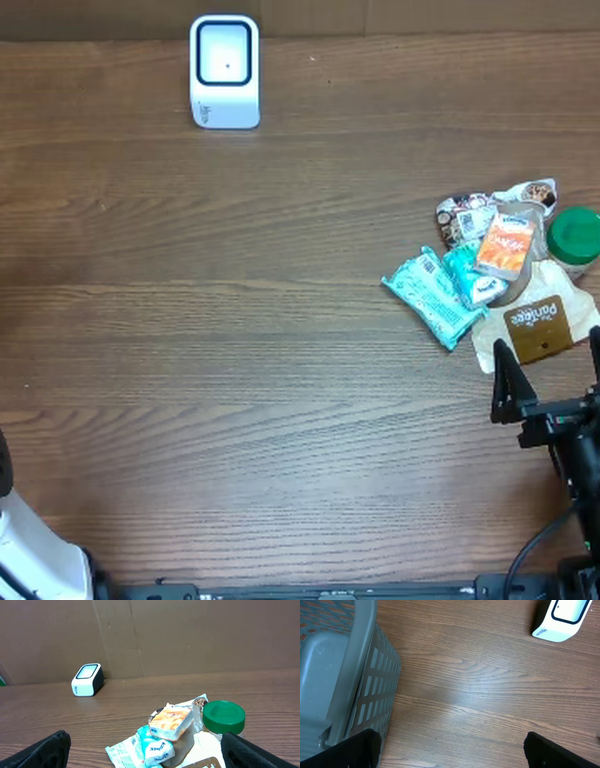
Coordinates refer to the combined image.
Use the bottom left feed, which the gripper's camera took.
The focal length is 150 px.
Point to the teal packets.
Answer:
(140, 749)

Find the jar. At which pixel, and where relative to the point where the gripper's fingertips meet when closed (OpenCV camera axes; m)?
(223, 716), offset (0.120, 0.018, 0.147)

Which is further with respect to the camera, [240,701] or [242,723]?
[240,701]

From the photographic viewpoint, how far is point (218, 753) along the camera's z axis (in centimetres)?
21.5

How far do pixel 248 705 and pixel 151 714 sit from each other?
249 millimetres

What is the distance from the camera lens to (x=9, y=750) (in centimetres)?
36.5

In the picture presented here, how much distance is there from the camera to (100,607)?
0.56 meters

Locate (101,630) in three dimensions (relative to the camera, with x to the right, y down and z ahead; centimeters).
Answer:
(-18.7, -20.8, 60.0)

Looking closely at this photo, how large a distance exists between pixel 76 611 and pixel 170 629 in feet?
1.22

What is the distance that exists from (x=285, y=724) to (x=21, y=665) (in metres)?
1.06

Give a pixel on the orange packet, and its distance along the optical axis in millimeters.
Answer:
(171, 722), 241 millimeters

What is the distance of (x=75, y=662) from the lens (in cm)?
69.2

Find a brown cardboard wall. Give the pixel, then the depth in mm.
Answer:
[188,632], 542 mm

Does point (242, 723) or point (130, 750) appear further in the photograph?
point (130, 750)

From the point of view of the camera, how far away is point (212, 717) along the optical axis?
0.801 feet

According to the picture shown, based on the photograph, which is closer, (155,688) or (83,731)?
(83,731)

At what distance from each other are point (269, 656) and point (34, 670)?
103.4cm

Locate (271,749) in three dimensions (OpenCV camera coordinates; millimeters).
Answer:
(216, 118, 266)

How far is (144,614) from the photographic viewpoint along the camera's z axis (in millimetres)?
543

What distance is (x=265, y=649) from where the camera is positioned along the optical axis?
521 mm

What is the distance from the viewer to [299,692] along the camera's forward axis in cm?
39.6
